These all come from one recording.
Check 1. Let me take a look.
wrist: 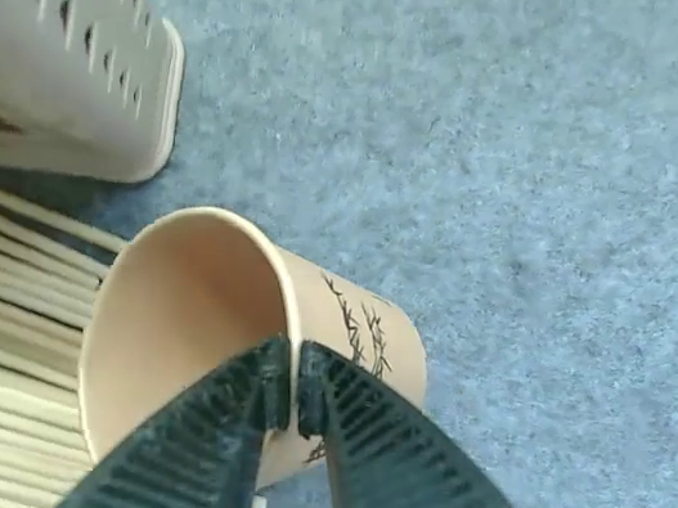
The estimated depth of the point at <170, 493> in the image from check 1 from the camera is 8 cm.
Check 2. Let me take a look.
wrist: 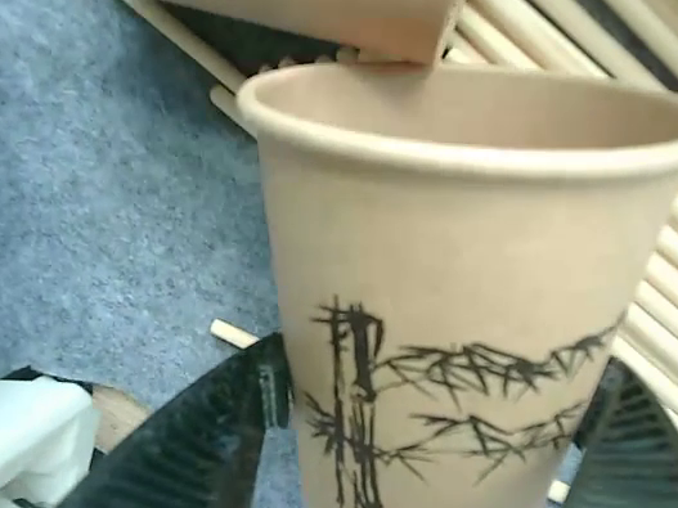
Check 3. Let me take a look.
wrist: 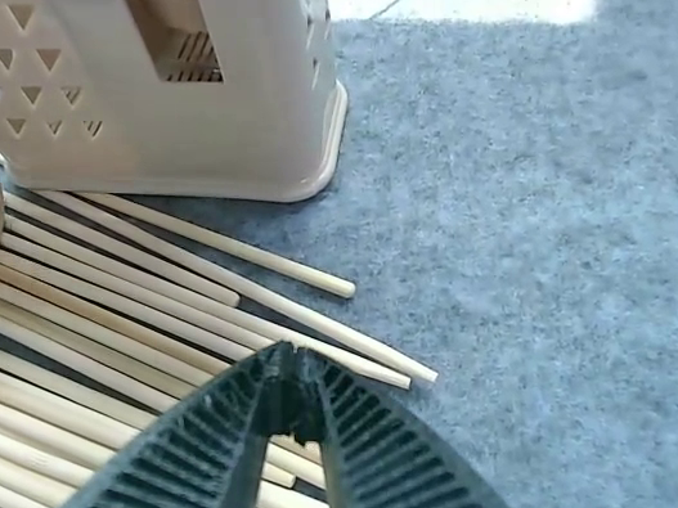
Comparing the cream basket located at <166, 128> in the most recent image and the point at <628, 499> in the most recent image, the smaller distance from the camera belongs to the point at <628, 499> in the most recent image.
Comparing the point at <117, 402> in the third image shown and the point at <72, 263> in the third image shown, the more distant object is the point at <72, 263> in the third image shown.
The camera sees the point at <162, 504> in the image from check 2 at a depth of 8 cm.
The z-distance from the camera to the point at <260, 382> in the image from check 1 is 11 cm.
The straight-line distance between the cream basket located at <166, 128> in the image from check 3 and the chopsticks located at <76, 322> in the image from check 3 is 8 cm.
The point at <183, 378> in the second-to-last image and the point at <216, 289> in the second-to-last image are 3 cm apart.
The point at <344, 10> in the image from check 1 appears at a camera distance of 26 cm.
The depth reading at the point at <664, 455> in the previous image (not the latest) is 9 cm.
